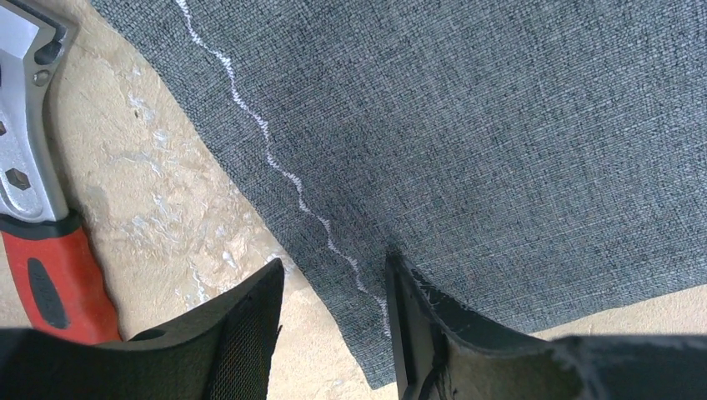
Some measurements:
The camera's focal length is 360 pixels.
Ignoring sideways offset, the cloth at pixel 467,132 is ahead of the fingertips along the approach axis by 2 centimeters.
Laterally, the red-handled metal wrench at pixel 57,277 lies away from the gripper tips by 12 centimeters to the left.
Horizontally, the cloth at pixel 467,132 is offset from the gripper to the right.
